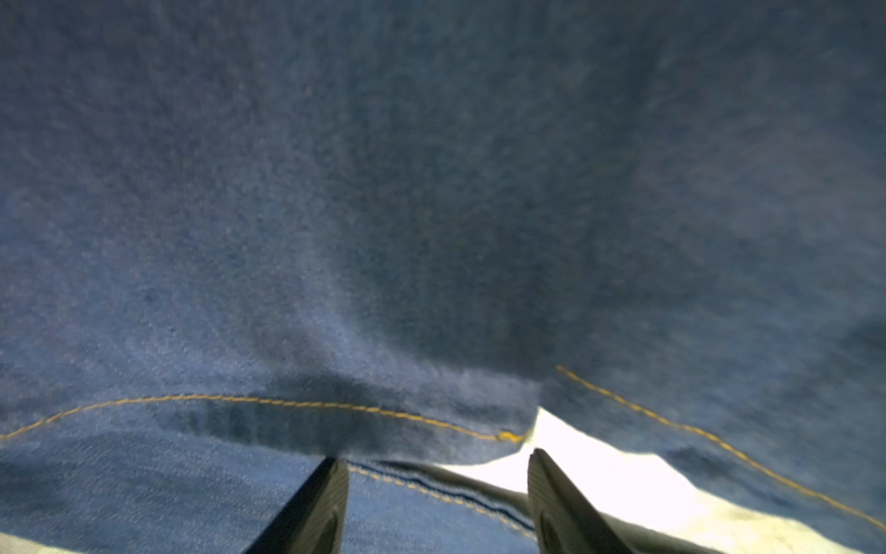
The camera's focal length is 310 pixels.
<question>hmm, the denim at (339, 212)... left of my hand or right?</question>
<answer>Left.</answer>
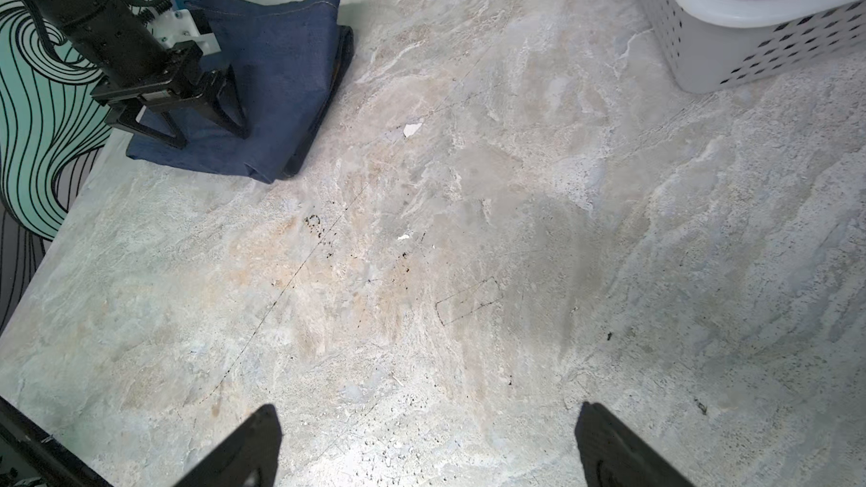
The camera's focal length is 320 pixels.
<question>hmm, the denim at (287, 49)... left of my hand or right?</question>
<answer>Left.</answer>
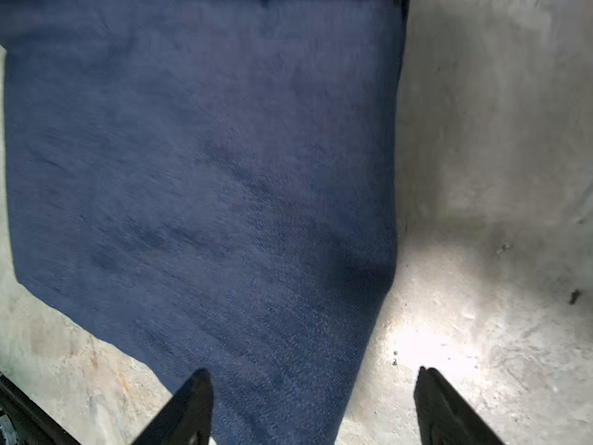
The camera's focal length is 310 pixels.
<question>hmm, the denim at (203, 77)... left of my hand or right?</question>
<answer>Left.</answer>
